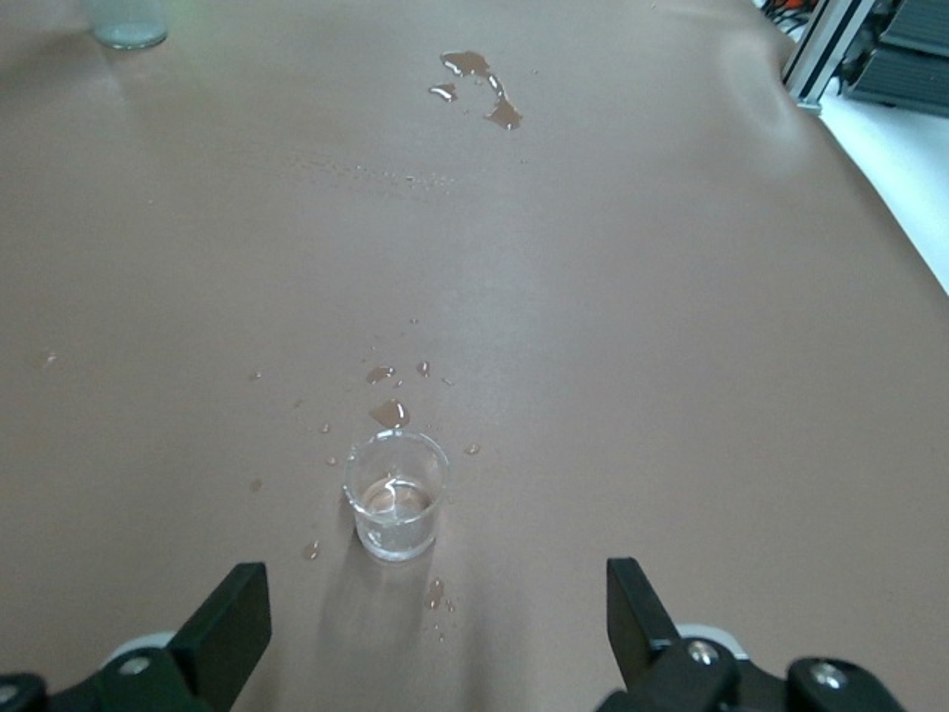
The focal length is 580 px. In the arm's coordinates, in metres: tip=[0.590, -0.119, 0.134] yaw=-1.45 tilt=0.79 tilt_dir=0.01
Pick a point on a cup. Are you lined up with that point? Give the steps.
Cup: at (396, 473)
Spot straight below the gripper: (422, 667)
Gap right in the image ~ -0.019 m
Gap up in the image ~ 0.103 m
Image right, in the arm's axes = (cos(yaw), sin(yaw)) = (cos(-1.45), sin(-1.45)) = (0.121, -0.993)
Image up, in the arm's axes = (-sin(yaw), cos(yaw)) = (0.993, 0.121)
Move = gap right * image right + gap up * image up = -0.019 * (0.121, -0.993) + 0.103 * (0.993, 0.121) = (0.100, 0.031) m
New position = tip + move = (0.590, -0.119) + (0.100, 0.031) = (0.690, -0.088) m
Distance to move = sqrt(0.100**2 + 0.031**2) = 0.105 m
Lined up (within 0.02 m)? 0.105 >= 0.02, so no
